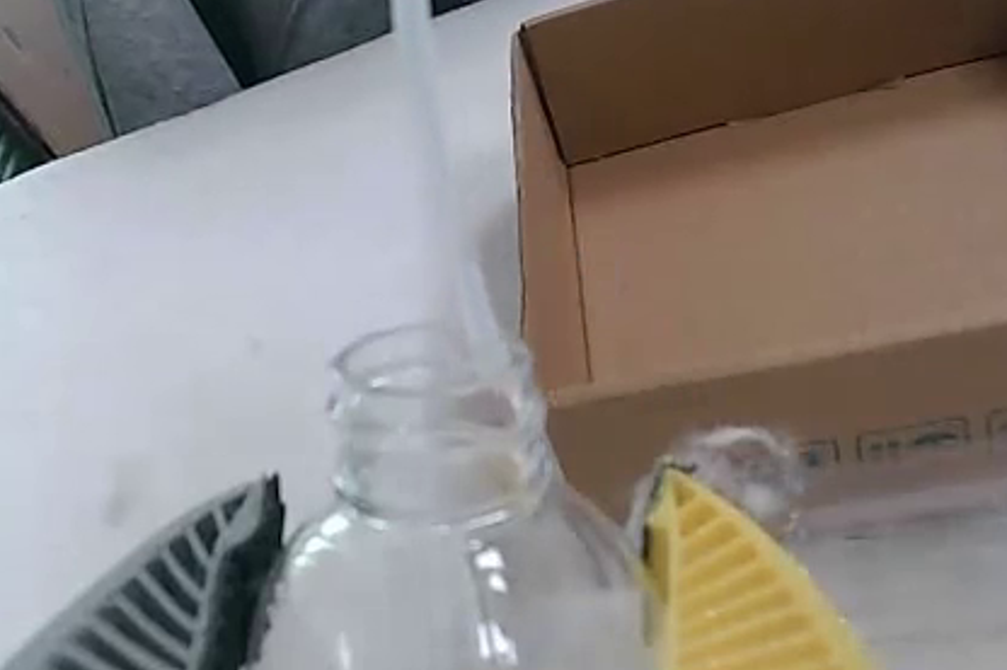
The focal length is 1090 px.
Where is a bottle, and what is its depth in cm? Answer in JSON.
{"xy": [449, 661], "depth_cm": 10.6}
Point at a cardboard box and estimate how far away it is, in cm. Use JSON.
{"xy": [836, 172], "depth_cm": 31.7}
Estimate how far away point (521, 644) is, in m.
0.105
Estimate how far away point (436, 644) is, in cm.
10.6
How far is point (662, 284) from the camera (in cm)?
31.1
